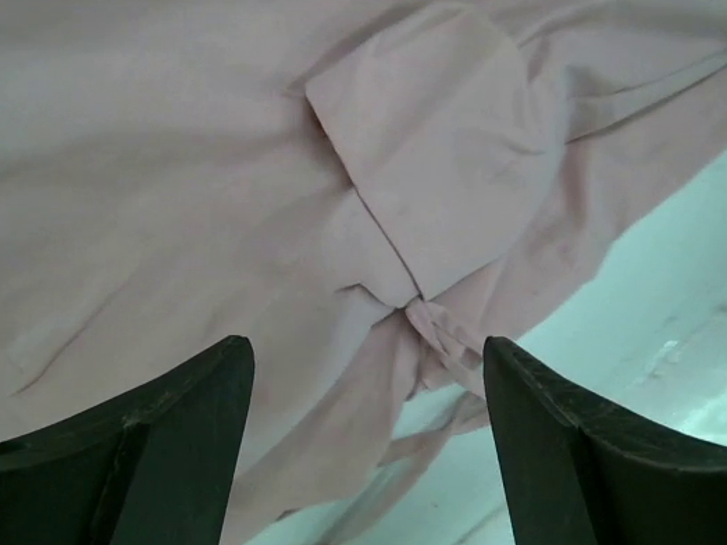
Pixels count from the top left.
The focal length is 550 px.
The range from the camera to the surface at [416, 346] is 254mm.
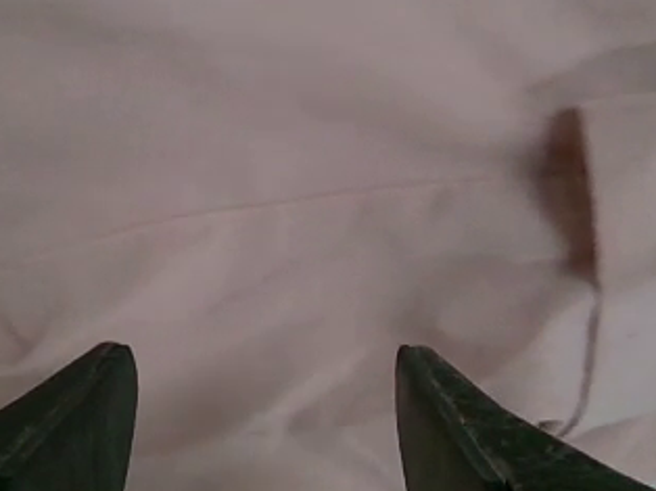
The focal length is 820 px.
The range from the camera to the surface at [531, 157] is 265mm.
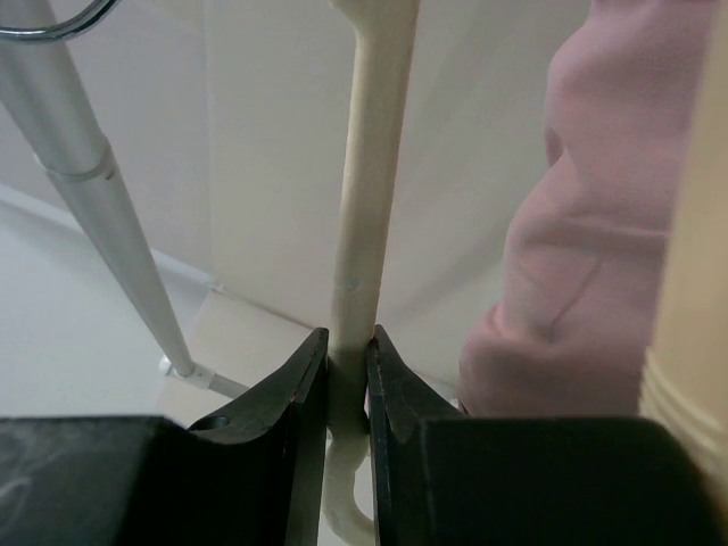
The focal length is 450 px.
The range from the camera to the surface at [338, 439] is 126mm.
